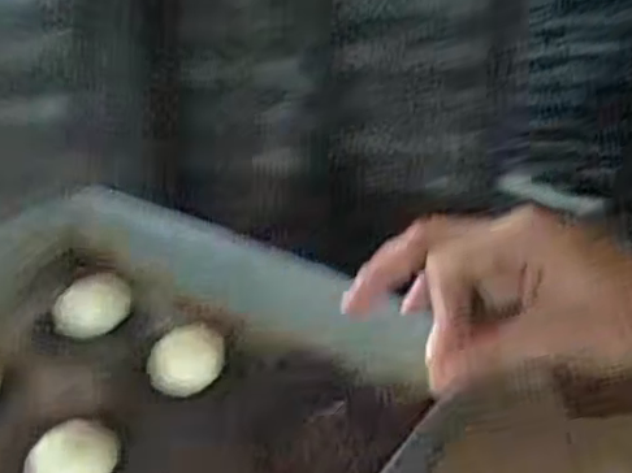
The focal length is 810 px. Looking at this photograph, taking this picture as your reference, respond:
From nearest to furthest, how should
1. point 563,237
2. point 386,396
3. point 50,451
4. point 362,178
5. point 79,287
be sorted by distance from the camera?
point 563,237
point 50,451
point 386,396
point 79,287
point 362,178

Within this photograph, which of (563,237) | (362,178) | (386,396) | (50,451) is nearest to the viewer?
(563,237)

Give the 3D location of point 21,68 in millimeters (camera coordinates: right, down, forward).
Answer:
(-644, -369, 1715)

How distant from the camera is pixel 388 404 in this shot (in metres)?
0.597

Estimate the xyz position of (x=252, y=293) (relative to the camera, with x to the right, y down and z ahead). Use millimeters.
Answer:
(-50, 45, 634)

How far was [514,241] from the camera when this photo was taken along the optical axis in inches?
16.39

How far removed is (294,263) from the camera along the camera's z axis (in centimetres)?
63.1

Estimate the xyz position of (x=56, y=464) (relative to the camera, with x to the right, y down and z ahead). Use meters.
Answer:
(-0.170, 0.150, 0.512)

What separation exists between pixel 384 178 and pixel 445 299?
31.8 cm

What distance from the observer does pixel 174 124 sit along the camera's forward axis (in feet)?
5.037

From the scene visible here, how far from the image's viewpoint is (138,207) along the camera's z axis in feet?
2.389

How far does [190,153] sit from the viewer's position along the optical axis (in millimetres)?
1543

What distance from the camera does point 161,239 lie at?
27.43 inches

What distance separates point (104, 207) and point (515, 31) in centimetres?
39.7

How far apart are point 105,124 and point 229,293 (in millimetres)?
1041

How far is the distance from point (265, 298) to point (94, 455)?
0.590ft

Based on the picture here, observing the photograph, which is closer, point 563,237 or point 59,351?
point 563,237

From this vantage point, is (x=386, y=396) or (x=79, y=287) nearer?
(x=386, y=396)

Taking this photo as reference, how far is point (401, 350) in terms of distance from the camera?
60.5cm

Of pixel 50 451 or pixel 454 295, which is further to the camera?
pixel 50 451

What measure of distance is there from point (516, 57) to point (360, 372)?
9.68 inches

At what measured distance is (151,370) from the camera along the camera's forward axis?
607mm

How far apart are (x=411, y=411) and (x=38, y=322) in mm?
308
